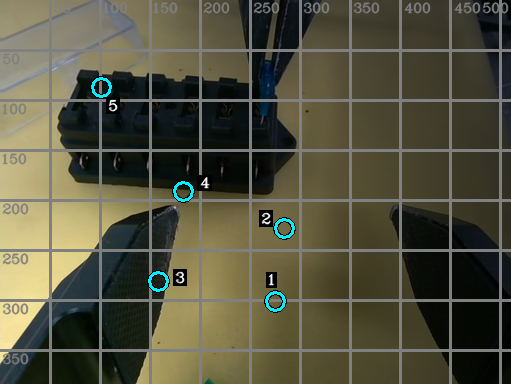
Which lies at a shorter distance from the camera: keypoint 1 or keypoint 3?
keypoint 3

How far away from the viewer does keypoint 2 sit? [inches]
~5.2 inches

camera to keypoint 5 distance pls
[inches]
~5.2 inches

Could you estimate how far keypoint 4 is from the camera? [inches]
~5.6 inches

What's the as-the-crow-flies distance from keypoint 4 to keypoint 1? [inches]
~2.5 inches

